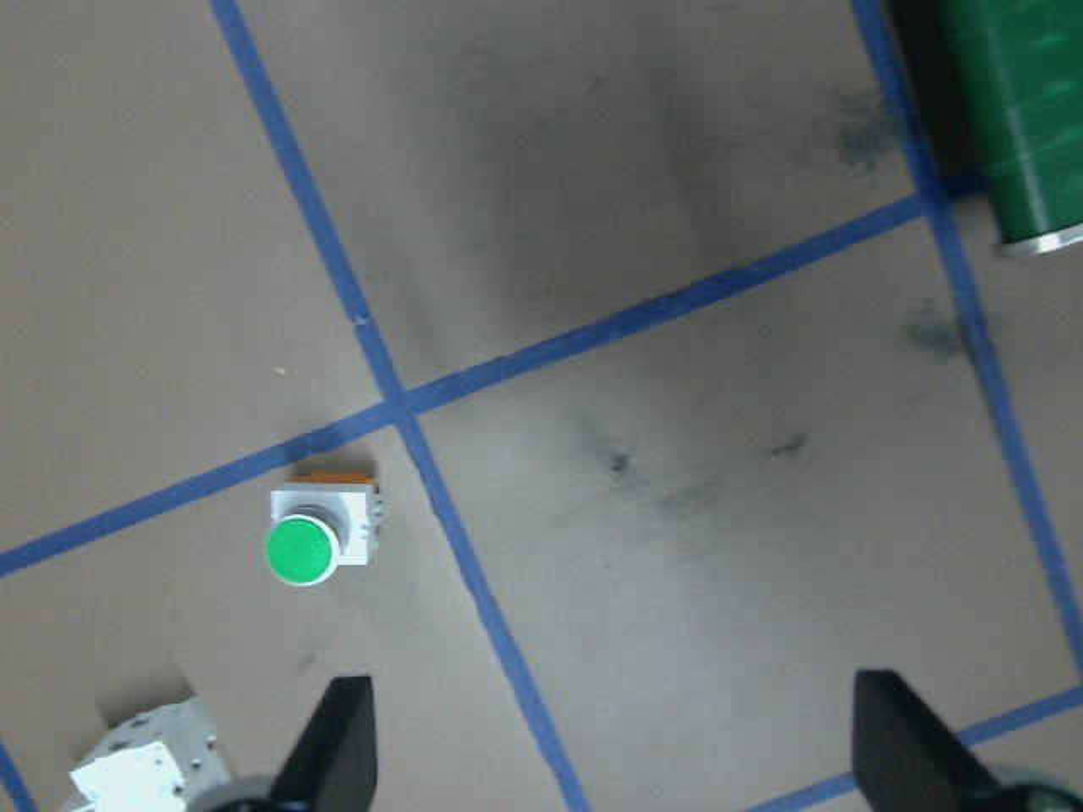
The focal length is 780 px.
Input: Determine the physical width of the button. Reply in plain English.
Output: Approximately 2.8 cm.
Input: Which object has the greater depth, the button or the green conveyor belt? Reply in plain English.
Output: The button, by depth.
